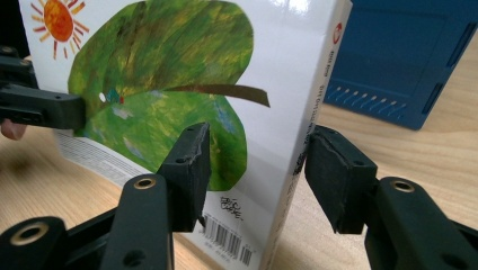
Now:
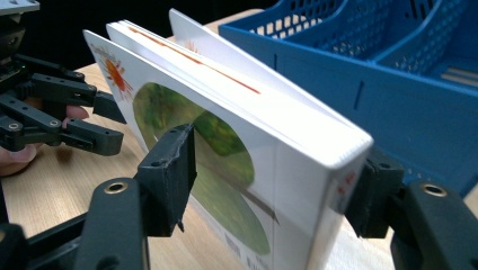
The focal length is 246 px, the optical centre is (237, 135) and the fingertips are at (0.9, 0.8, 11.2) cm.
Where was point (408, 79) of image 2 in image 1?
out of view
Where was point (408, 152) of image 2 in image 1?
[370, 76]
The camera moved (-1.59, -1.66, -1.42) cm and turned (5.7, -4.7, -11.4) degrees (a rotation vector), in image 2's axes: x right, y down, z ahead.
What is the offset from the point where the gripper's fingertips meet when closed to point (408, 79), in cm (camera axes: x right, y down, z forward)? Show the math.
Match in image 1: out of view, so can't triangulate
Depth by eye ≈ 15.3 cm
Right of the camera ≈ 10.8 cm
Down from the camera ≈ -3.6 cm
From the fingertips = (right, down, depth) - fingertips = (10.8, -3.6, 15.3) - (0.9, 0.8, 11.2) = (9.9, -4.4, 4.1) cm
If I closed now, would that point be between the fingertips? no
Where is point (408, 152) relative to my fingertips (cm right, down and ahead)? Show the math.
Match in image 1: (370, 76)
Lens distortion: small
With the camera's turn undone = (370, 76) rotated by (-5.7, 4.7, 11.4) degrees = (402, 129)
Parallax in y = 129 - 152 = -23 px
Pixels from centre = 129 - 135 = -6 px
Depth = (focal length · move down - pixels from centre · move ahead) / parallax = (246 · (-1.66) - (-6) · (-1.42)) / (-23) = (-408.36 - 8.52) / (-23) = -416.88 / (-23) = 18.1 cm
Right of the camera = (x - centre x) · depth / focal length = (408 - 237) · 18.1 / 246 = 12.6 cm
Down from the camera = (y - centre y) · depth / focal length = (152 - 135) · 18.1 / 246 = 1.3 cm
From the fingertips = (right, down, depth) - fingertips = (12.6, 1.3, 18.1) - (0.9, 0.8, 11.2) = (11.7, 0.5, 6.9) cm
If I closed now, would that point be between the fingertips? no
